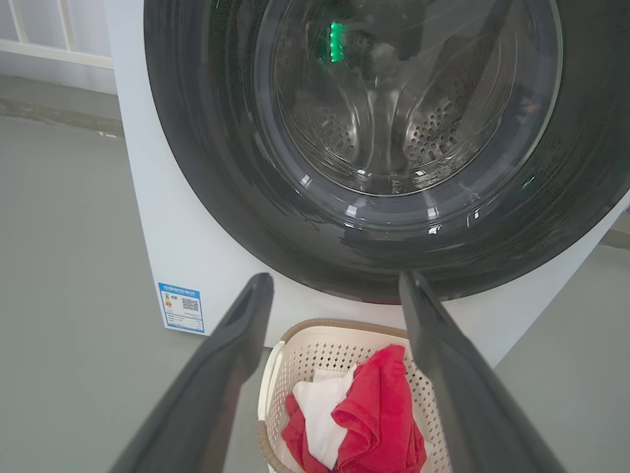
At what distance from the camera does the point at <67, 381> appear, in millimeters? Around 542 mm.
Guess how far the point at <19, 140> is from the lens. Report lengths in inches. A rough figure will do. That's 45 in.
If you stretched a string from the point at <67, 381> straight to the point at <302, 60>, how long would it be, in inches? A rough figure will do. That's roughly 25 in.
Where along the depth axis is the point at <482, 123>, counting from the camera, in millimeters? The camera is 352 mm from the point at <482, 123>.
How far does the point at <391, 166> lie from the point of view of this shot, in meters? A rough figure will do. I'd estimate 0.41 m.
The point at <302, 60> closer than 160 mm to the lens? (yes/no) No
